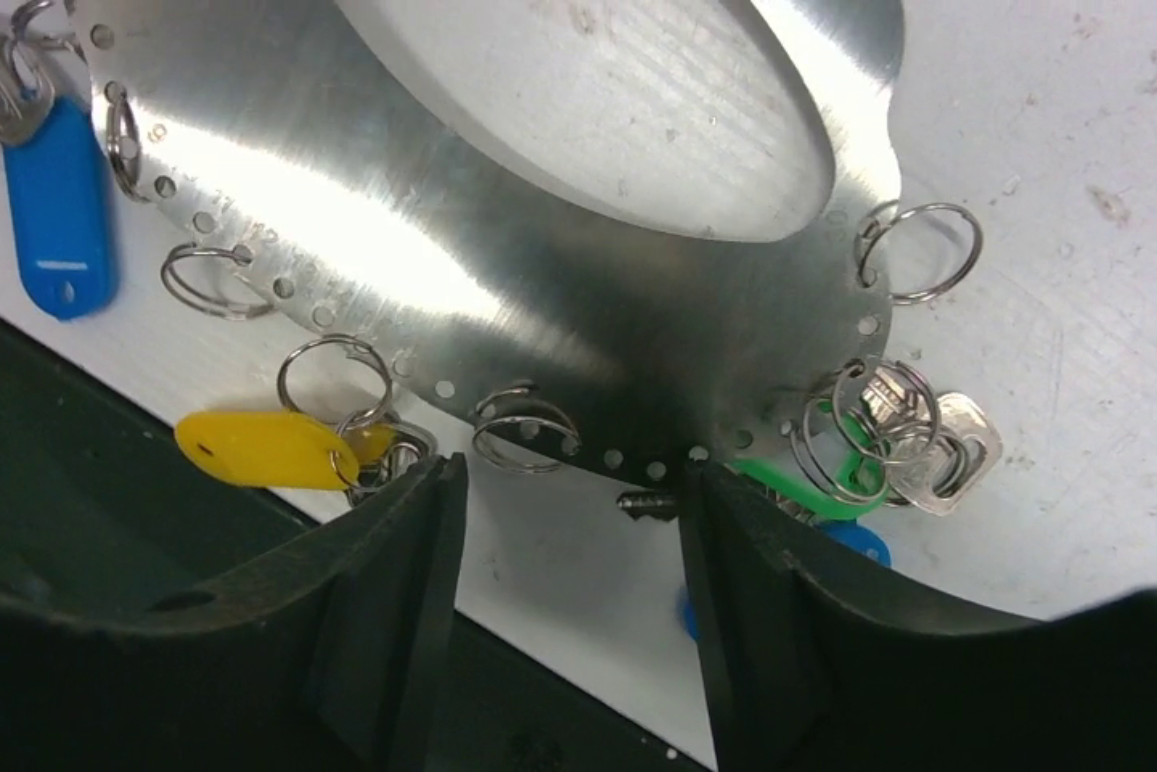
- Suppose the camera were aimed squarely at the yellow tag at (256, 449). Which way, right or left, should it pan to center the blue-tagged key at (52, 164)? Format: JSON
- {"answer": "left"}
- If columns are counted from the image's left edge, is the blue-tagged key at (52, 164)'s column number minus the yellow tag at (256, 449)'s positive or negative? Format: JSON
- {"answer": "negative"}
